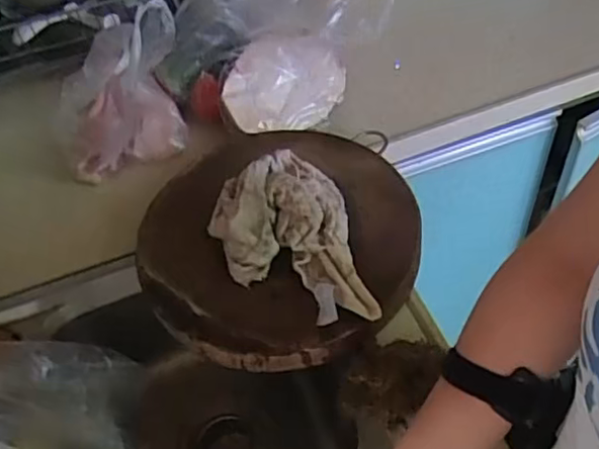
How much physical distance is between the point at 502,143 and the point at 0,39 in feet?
2.35

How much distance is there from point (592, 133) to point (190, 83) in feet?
1.84

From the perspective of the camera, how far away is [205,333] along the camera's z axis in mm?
631

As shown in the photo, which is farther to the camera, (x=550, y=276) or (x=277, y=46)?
(x=277, y=46)

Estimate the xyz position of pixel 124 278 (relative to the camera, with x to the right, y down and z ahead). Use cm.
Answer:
(-19.5, 6.1, 73.6)

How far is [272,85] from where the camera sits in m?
0.81

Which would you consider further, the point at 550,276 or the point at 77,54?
the point at 77,54

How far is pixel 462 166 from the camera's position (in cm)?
92.4

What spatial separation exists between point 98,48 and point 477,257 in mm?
688

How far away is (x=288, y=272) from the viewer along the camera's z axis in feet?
2.14

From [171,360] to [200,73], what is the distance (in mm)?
365

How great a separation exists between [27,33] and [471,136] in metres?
0.63

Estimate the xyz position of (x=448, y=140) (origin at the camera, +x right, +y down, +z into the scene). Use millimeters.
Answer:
(205, -116, 860)

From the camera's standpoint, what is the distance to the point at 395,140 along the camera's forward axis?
0.82m

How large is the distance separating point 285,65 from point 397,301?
0.35 m

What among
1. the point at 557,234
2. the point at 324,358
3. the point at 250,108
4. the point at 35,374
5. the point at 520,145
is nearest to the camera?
the point at 557,234

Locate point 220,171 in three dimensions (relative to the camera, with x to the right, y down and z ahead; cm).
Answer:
(-9.1, -6.1, 75.5)

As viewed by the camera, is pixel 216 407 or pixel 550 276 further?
pixel 216 407

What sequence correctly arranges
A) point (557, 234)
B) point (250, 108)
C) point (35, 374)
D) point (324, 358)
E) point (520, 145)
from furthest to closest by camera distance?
point (520, 145), point (250, 108), point (324, 358), point (35, 374), point (557, 234)

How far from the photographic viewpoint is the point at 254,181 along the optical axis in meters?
0.67

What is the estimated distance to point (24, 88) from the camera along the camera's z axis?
0.96 m

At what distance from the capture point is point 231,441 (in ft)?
2.74

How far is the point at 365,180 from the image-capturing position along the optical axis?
72.3 cm
